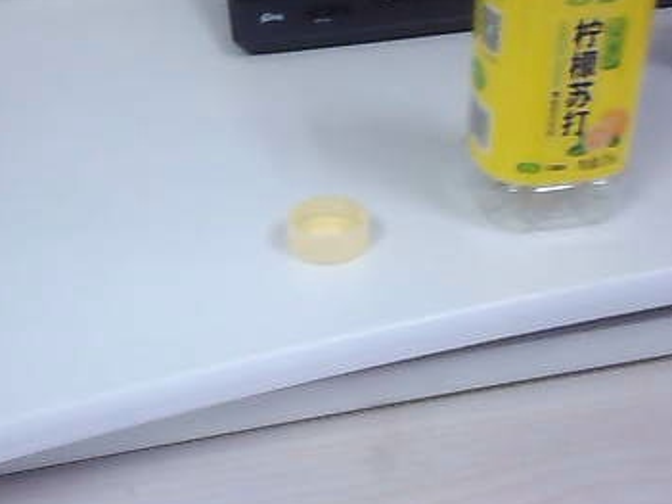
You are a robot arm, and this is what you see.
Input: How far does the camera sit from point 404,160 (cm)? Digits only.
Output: 40.5
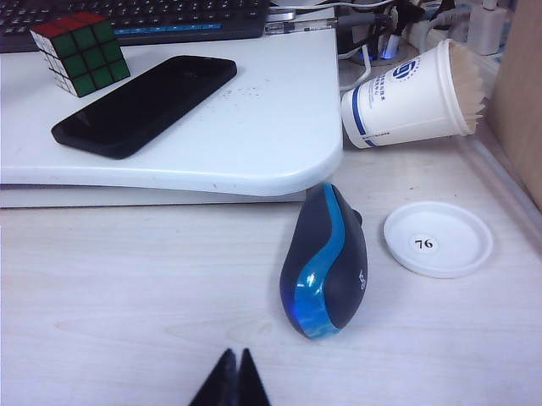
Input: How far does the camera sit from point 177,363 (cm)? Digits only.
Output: 22.4
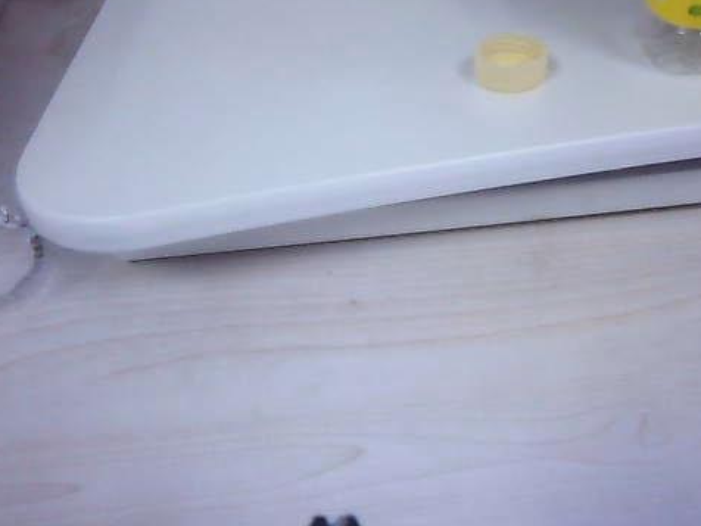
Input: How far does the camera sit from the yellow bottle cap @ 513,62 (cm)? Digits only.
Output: 29.6
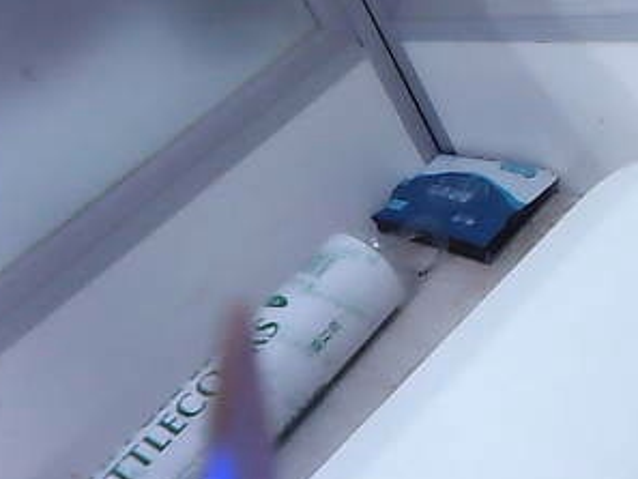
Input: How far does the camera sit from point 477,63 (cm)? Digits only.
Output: 67.8
